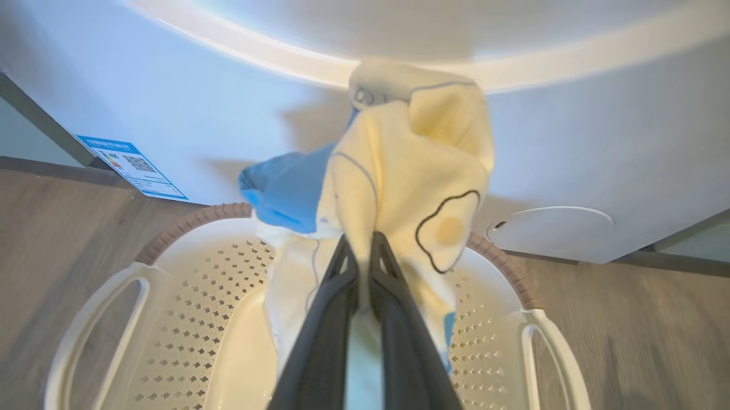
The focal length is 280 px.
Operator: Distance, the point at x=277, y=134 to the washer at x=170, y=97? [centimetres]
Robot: Around 7.8 centimetres, point to point.
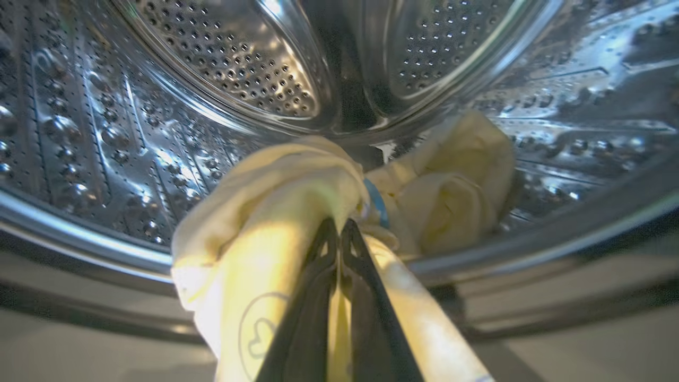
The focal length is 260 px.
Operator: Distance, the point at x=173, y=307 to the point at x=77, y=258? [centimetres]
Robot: Around 5.3 centimetres, point to point.
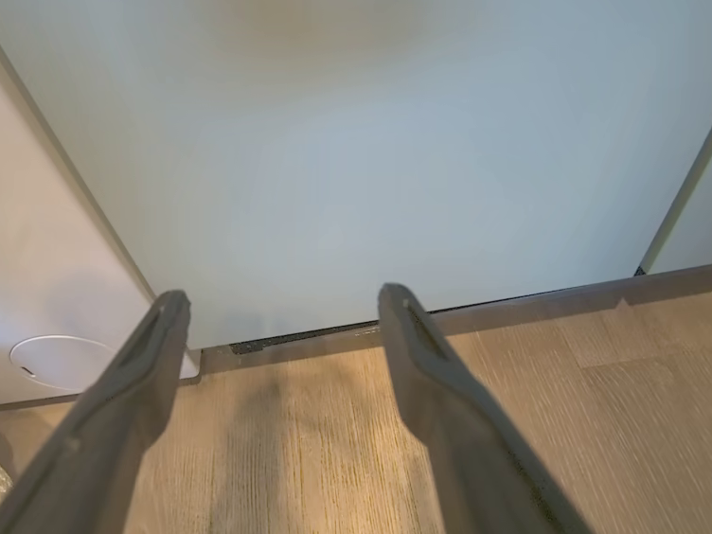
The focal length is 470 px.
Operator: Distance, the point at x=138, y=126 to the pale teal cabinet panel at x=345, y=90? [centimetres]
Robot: Around 11.7 centimetres, point to point.
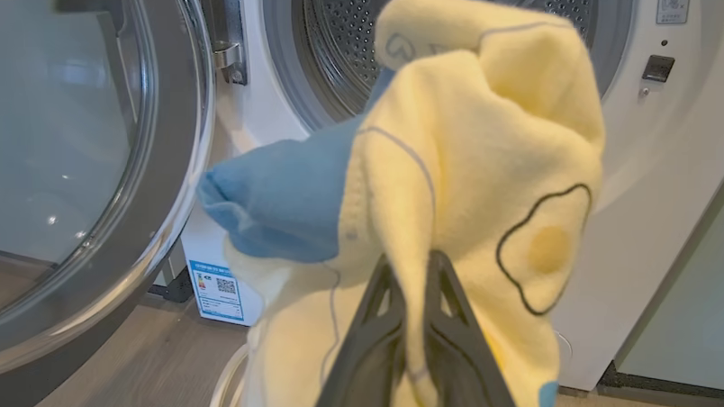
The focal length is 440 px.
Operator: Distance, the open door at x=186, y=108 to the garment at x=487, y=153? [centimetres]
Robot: Around 28.0 centimetres, point to point.
